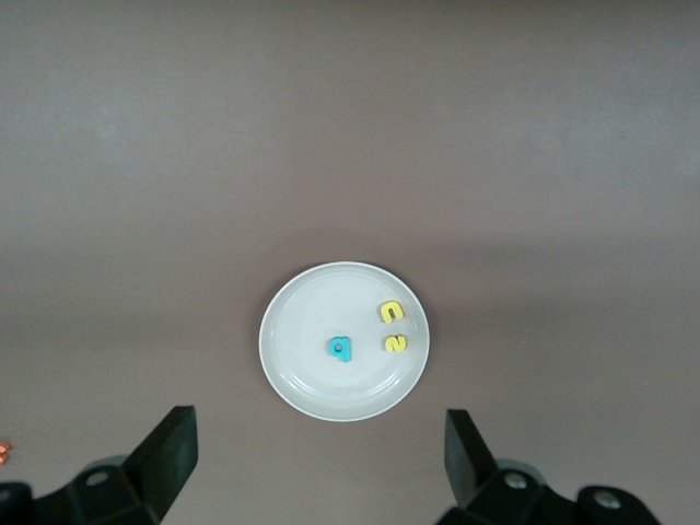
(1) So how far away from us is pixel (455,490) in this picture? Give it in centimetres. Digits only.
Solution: 13.3
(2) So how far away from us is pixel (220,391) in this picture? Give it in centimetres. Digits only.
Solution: 52.3
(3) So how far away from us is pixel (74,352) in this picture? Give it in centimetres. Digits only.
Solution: 50.6
